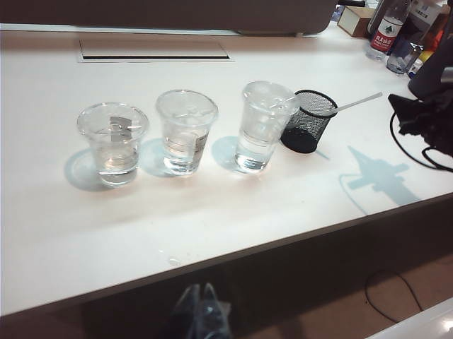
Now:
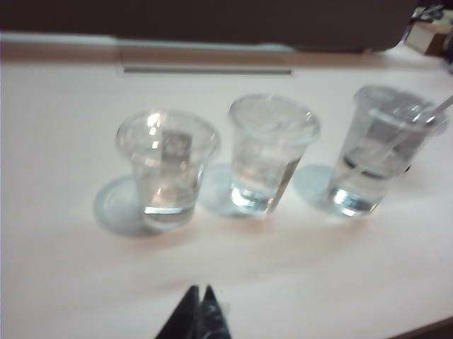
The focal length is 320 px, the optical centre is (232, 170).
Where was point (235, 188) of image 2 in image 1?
[165, 157]
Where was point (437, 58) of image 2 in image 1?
[362, 40]
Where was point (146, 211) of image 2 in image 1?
[101, 173]
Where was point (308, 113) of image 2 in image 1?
[212, 101]
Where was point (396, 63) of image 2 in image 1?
[325, 45]
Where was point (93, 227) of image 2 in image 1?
[64, 184]
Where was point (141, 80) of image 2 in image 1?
[97, 68]
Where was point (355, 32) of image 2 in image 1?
[287, 19]
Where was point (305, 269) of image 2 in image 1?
[211, 208]
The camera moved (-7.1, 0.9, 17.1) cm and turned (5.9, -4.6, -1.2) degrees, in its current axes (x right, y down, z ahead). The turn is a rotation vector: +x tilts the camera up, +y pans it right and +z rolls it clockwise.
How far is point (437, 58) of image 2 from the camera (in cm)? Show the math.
Match in image 1: (362, 40)
Lens distortion: small
Without the rotation = (362, 40) rotated by (-5.9, 4.6, 1.2) degrees = (390, 76)
Disparity in x = 390 - 437 = -47 px
Pixels from centre = 390 - 232 = 158 px
Depth = (focal length * move right - pixels from centre * move ahead) / disparity = (320 * (-7.1) - 158 * 17.1) / (-47) = (-2272 - 2701.8) / (-47) = -4973.8 / (-47) = 105.8 cm
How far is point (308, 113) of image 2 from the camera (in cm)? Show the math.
Match in image 1: (212, 101)
Lens distortion: small
Without the rotation = (212, 101) rotated by (-5.9, 4.6, 1.2) degrees = (239, 135)
Disparity in x = 239 - 308 = -69 px
Pixels from centre = 239 - 232 = 7 px
Depth = (focal length * move right - pixels from centre * move ahead) / disparity = (320 * (-7.1) - 7 * 17.1) / (-69) = (-2272 - 119.7) / (-69) = -2391.7 / (-69) = 34.7 cm
